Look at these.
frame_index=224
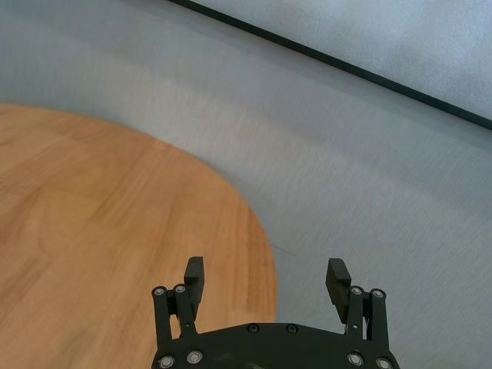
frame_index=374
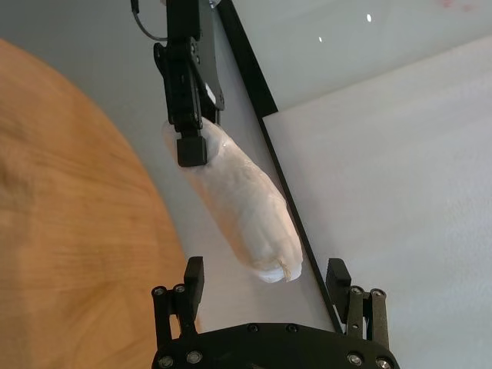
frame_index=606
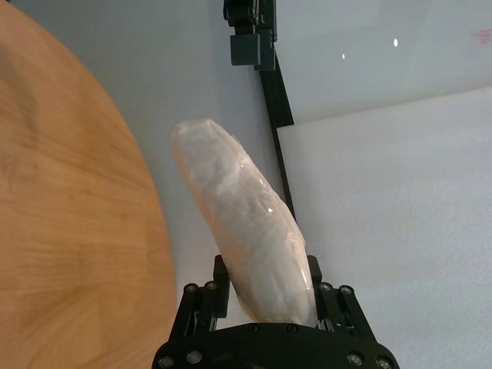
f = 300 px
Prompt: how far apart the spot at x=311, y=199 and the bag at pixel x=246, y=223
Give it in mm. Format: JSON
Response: {"answer_mm": 481}

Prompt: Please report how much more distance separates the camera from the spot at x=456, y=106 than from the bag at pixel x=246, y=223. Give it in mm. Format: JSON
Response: {"answer_mm": 493}

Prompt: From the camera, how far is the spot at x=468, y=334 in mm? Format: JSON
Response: {"answer_mm": 461}

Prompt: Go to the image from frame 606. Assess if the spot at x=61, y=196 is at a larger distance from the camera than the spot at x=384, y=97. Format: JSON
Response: {"answer": false}

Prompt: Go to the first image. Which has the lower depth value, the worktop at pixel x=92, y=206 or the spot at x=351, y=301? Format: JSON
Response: {"answer": "spot at x=351, y=301"}

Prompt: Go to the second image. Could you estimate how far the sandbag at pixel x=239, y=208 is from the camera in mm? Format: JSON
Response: {"answer_mm": 185}

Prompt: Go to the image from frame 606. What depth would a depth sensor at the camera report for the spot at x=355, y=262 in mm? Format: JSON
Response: {"answer_mm": 538}

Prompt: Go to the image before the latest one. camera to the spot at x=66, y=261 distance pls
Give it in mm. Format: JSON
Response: {"answer_mm": 308}

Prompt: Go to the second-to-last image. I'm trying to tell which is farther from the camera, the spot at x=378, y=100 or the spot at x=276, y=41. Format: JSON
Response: {"answer": "spot at x=276, y=41"}

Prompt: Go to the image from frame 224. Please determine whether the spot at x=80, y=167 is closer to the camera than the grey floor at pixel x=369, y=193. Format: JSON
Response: {"answer": true}

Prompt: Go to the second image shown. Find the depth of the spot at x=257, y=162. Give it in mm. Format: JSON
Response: {"answer_mm": 702}

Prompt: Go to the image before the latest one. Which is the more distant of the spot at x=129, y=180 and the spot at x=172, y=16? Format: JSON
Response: {"answer": "spot at x=129, y=180"}

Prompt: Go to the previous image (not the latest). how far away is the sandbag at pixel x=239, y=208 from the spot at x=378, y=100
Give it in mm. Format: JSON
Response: {"answer_mm": 607}

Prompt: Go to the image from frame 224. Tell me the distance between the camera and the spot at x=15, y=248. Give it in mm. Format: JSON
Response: {"answer_mm": 290}

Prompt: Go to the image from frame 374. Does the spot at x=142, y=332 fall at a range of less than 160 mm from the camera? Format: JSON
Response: {"answer": false}

